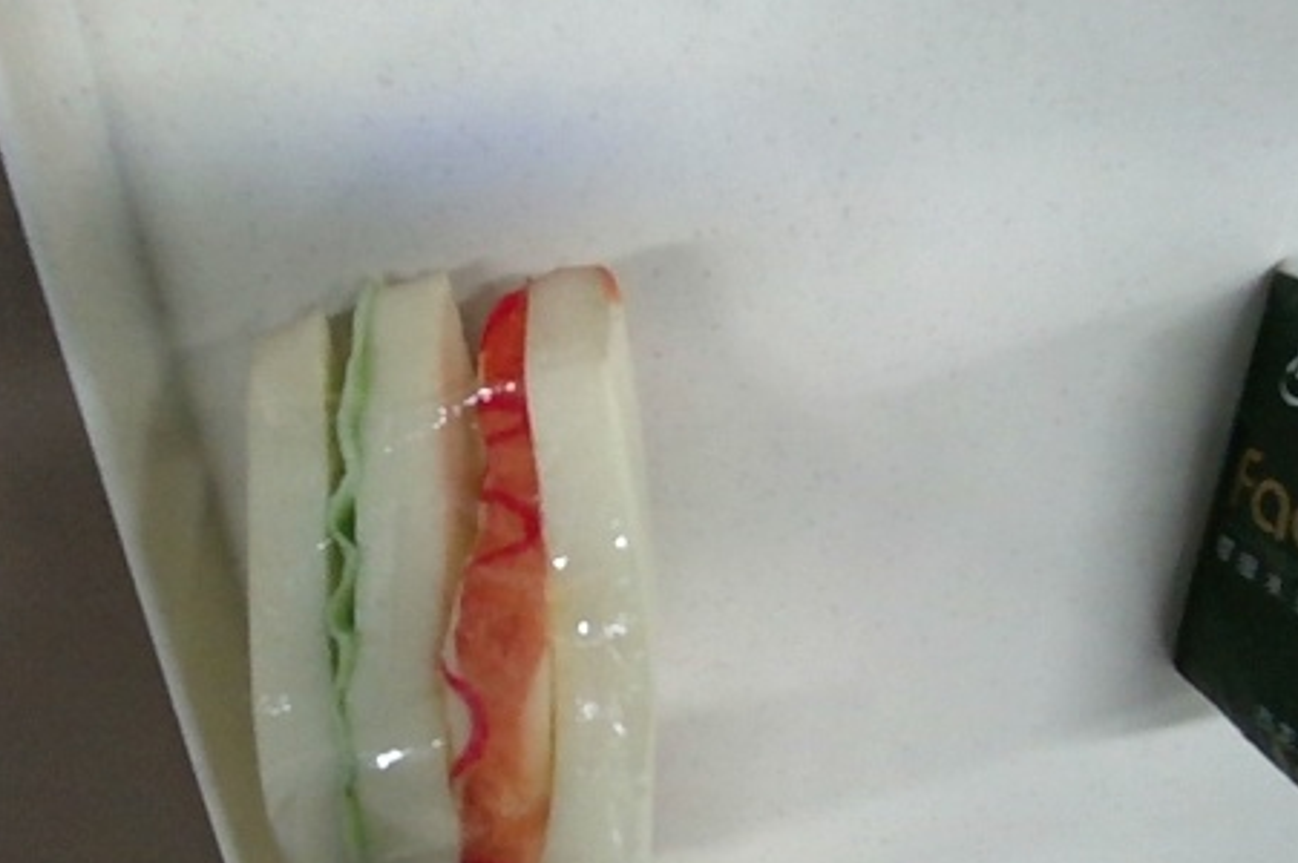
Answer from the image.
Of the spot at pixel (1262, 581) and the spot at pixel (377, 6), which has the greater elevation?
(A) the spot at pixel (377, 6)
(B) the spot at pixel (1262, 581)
(B)
